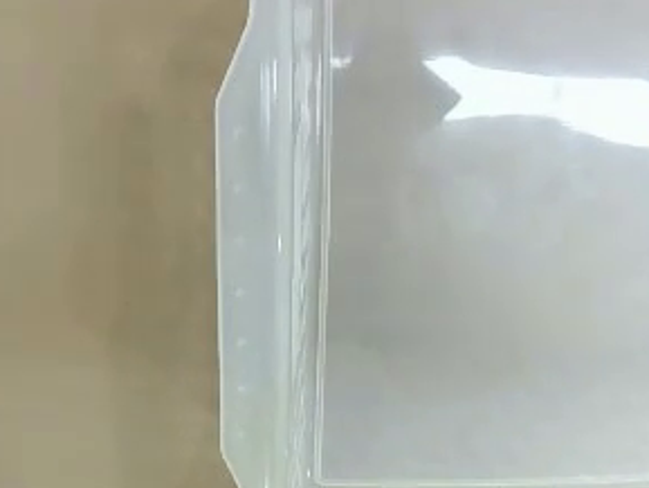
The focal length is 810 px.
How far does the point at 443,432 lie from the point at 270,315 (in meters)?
0.11

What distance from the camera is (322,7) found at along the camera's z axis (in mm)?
203

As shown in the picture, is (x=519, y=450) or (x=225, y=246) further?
(x=519, y=450)

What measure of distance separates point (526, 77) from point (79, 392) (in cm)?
15.8

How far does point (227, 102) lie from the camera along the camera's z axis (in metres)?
0.14

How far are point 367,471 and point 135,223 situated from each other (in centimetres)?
10.3

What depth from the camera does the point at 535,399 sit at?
0.24 meters

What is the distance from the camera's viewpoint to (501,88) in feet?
0.69

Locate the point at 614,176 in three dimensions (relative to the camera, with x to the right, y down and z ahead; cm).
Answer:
(8.2, -1.9, 21.9)

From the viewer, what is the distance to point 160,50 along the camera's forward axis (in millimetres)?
206

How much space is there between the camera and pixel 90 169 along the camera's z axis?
215 millimetres

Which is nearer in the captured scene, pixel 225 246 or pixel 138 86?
pixel 225 246

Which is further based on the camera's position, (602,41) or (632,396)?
(632,396)

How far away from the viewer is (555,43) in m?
0.21

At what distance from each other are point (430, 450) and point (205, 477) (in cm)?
7.0

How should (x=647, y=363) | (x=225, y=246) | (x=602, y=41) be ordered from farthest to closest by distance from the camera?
(x=647, y=363) → (x=602, y=41) → (x=225, y=246)

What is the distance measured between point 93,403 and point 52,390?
0.01 meters

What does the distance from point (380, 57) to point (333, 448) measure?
0.12 m

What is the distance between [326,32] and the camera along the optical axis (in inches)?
8.10

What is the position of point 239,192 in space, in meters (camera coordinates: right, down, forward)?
(-0.015, -0.009, 0.144)

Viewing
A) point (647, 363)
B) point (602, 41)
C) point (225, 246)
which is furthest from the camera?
point (647, 363)

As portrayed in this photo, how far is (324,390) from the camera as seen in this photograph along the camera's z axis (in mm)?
237

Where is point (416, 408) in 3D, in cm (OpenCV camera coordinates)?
(2.8, 4.9, 23.9)
